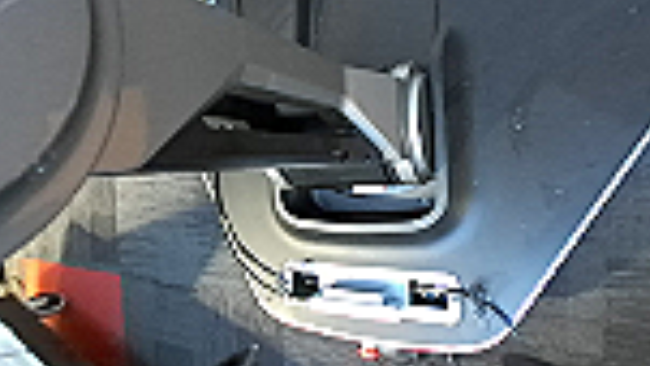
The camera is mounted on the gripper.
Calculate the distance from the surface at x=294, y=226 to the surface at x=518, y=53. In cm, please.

32.7cm

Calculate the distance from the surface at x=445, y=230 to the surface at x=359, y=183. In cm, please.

10.9cm

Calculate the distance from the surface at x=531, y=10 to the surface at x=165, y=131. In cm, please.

39.5cm

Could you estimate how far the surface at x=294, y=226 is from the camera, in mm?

504mm

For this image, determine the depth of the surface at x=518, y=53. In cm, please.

39.3cm

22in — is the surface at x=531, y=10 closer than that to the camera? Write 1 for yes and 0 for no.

1

